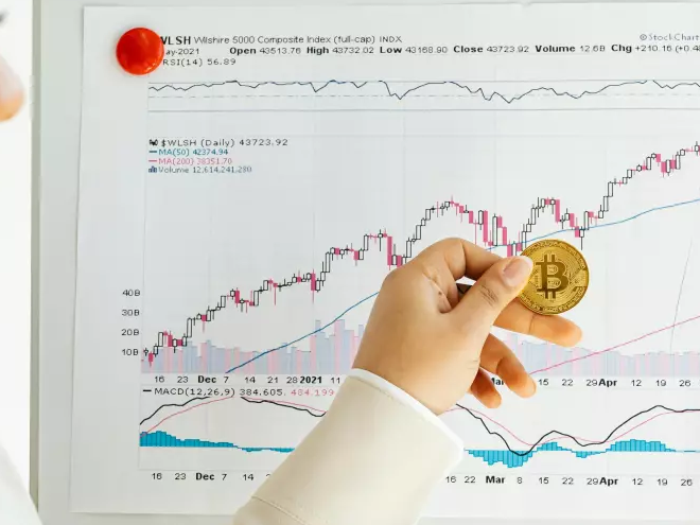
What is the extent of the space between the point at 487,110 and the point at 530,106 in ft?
0.10

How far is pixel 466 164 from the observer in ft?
2.29

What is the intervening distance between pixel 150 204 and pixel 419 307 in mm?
216

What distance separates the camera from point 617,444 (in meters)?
0.69

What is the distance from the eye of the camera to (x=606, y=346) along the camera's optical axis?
2.26 feet

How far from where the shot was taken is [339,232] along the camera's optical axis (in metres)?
0.70

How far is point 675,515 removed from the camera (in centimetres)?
68

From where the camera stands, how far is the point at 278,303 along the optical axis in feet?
2.29

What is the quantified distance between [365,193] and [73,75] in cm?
23

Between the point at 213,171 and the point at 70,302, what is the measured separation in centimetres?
14

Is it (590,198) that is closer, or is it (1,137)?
(590,198)

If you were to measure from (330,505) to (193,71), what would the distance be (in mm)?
319

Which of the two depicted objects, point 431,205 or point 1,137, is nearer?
point 431,205

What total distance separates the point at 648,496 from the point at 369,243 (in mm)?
257

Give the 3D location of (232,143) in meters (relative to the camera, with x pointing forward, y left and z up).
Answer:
(0.70, 0.08, 0.08)

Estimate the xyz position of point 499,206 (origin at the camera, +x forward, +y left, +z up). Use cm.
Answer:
(70, -10, 4)

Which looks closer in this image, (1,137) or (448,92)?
(448,92)

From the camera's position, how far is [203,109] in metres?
0.70

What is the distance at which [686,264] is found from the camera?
27.1 inches

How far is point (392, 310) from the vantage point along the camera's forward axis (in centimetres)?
62

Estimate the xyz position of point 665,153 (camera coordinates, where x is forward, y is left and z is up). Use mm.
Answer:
(693, -217, 75)
